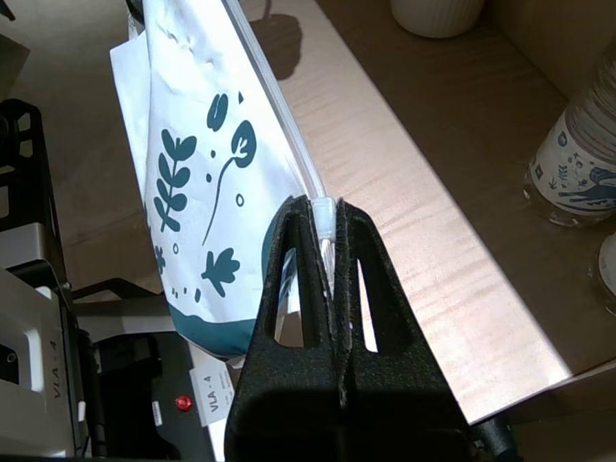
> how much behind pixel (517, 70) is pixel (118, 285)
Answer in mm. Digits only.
544
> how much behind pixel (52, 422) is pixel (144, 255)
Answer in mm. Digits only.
905
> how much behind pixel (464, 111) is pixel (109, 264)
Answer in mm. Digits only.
899
